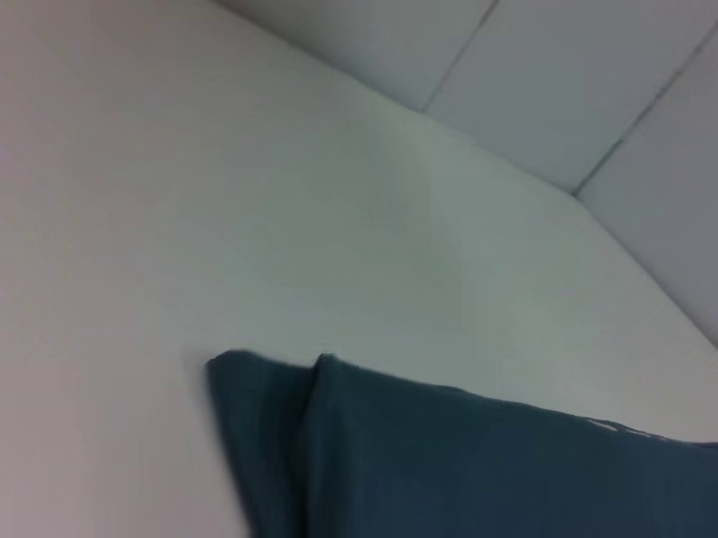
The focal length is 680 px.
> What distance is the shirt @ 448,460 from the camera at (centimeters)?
38.2 cm
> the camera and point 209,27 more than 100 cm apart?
no
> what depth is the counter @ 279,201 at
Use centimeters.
52.5 cm
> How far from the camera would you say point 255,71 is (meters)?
0.750 m
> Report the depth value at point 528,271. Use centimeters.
75.5 cm
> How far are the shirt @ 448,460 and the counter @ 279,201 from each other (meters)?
0.240 m
